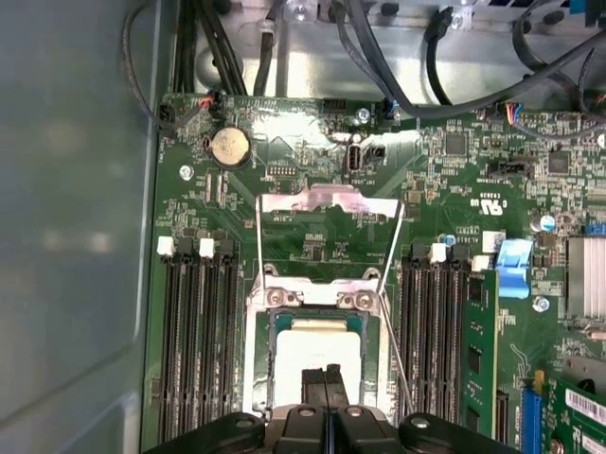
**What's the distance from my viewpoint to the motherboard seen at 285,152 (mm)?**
204

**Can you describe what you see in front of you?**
I see my black gripper over a green circuit board in a metal chassis, with an open processor socket, black memory slots on both sides of it, and dark cables along the top.

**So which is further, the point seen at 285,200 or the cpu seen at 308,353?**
cpu

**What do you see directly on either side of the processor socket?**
There are banks of black memory slots on both sides of it.

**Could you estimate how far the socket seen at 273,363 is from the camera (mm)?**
195

